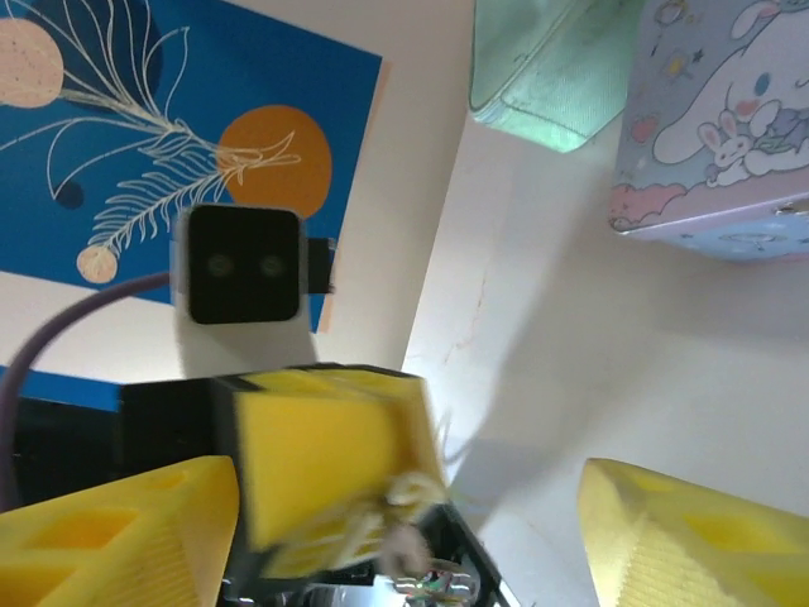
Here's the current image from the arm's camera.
* **fingertip move to the pastel cartoon box @ x=712, y=167 (inches):** 4.5 to the right, then 1.4 up, then 4.8 forward
